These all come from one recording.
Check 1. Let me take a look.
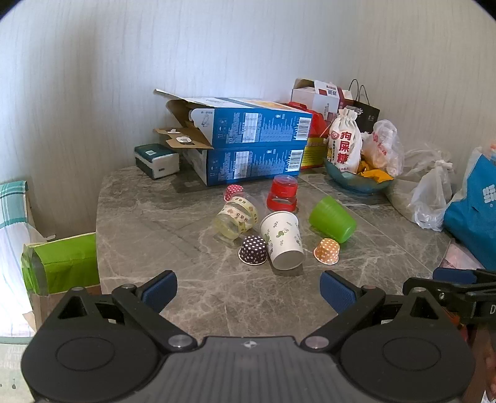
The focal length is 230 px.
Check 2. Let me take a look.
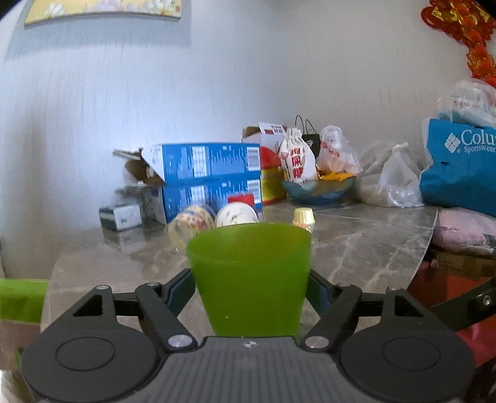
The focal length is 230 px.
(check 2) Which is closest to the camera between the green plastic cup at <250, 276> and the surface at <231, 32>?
green plastic cup at <250, 276>
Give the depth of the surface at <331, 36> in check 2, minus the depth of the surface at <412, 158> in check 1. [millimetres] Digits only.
257
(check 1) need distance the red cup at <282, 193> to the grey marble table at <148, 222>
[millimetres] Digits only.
288
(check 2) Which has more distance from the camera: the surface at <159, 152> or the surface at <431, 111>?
surface at <431, 111>
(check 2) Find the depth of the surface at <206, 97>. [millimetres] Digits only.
851
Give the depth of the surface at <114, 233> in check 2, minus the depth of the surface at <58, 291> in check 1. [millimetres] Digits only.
239
